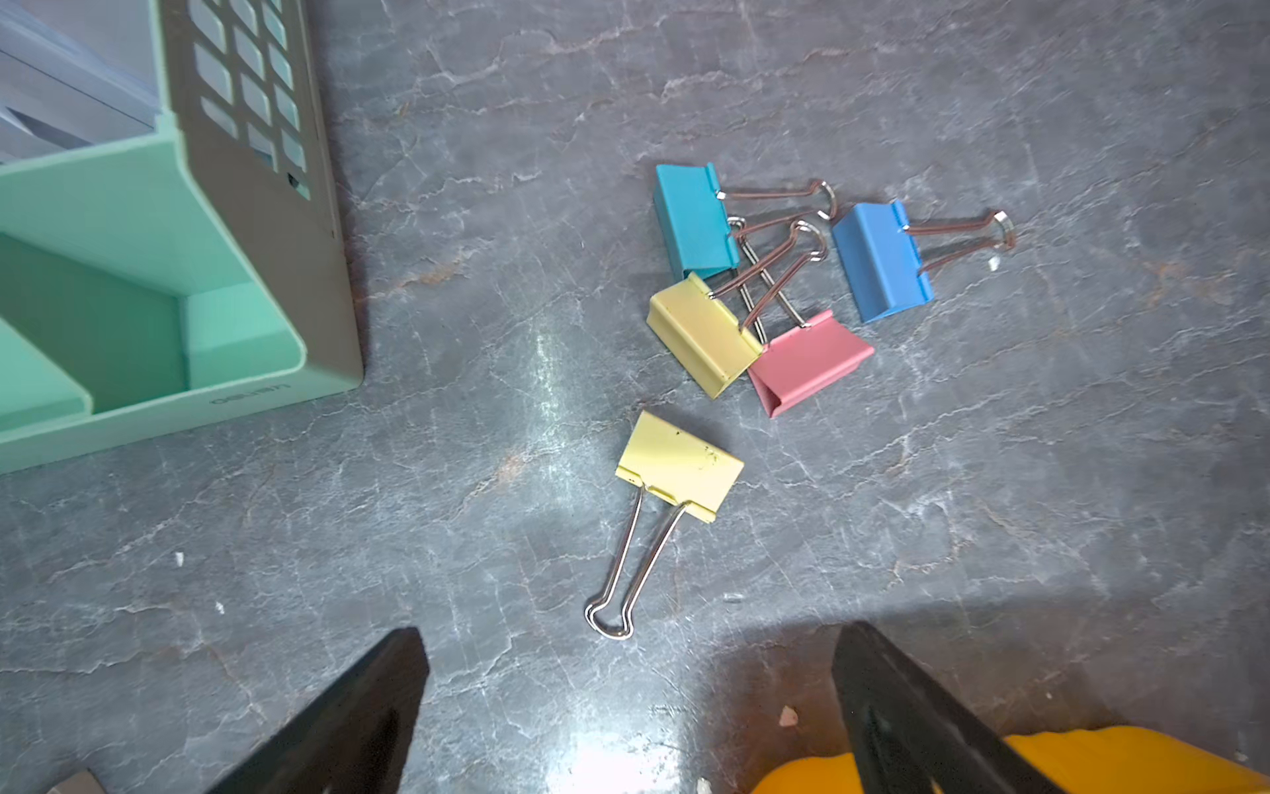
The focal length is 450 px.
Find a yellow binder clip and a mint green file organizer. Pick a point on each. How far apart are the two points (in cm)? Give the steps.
Yellow binder clip: pixel (681, 470), depth ≈ 20.4 cm
Mint green file organizer: pixel (178, 302), depth ≈ 21.8 cm
Difference in the image plane ≈ 25.6 cm
Depth difference = 21.8 - 20.4 = 1.4 cm
Total distance = √(difference in the image plane² + depth difference²) = √(25.6² + 1.4²) = 25.6 cm
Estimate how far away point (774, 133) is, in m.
0.247
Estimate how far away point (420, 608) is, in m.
0.207
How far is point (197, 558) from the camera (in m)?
0.206
